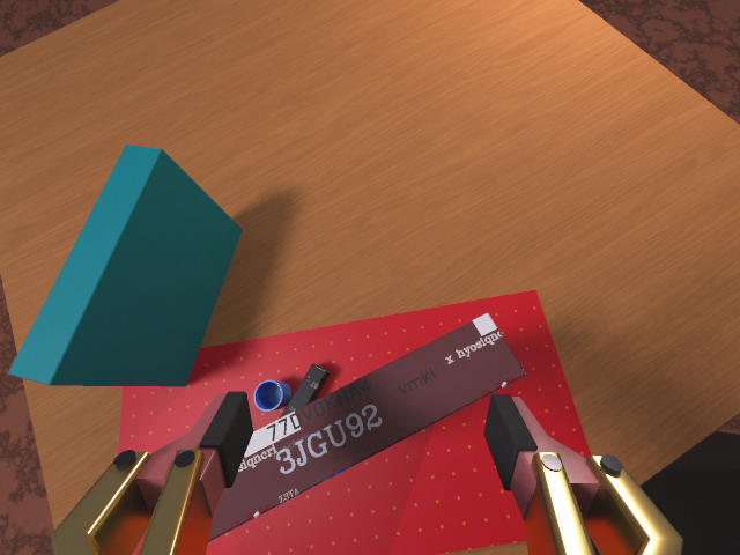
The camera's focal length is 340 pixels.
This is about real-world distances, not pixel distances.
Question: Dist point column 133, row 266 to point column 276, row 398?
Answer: around 0.205 metres

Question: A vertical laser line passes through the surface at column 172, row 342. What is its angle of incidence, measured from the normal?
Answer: around 90°

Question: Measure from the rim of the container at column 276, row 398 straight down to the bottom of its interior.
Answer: around 0.031 metres

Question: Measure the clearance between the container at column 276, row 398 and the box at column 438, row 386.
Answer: around 0.036 metres

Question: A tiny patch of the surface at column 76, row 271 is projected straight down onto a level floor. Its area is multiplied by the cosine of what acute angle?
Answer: around 0°

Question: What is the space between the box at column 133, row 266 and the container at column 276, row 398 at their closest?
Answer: around 0.100 metres

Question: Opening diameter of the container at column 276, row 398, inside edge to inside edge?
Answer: around 0.029 metres

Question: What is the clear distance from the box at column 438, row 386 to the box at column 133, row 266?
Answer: around 0.166 metres

